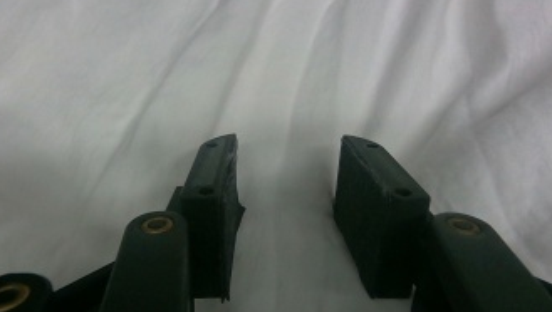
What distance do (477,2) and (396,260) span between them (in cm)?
15.3

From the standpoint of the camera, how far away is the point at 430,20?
0.172 meters

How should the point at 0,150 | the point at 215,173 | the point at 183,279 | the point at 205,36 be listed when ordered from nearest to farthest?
1. the point at 183,279
2. the point at 215,173
3. the point at 0,150
4. the point at 205,36

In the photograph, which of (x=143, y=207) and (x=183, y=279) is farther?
(x=143, y=207)

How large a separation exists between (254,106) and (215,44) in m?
0.039

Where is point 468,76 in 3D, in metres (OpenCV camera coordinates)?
(0.082, -0.034, 0.160)

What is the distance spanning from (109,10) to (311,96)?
10.1cm

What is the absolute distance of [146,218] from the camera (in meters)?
0.072

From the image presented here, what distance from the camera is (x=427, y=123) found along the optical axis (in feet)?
0.470

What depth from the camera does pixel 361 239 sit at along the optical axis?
0.296ft

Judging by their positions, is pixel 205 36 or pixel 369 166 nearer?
pixel 369 166

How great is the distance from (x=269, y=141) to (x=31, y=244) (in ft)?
0.268

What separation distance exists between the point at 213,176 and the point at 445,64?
0.414 feet

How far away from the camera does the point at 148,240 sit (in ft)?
0.217

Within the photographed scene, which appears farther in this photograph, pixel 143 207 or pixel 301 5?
pixel 301 5

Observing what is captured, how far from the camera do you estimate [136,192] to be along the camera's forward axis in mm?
116

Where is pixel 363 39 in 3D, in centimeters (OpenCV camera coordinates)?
(3.8, -5.2, 16.4)

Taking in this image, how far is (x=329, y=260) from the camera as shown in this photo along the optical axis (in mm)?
104

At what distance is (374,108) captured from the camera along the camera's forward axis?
0.144 meters

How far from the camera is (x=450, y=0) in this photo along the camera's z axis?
17.7 centimetres

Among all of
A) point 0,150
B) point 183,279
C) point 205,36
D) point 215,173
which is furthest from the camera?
point 205,36

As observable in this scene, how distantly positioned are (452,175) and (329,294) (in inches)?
2.46

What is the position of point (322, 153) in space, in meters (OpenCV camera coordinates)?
(0.017, -0.001, 0.132)
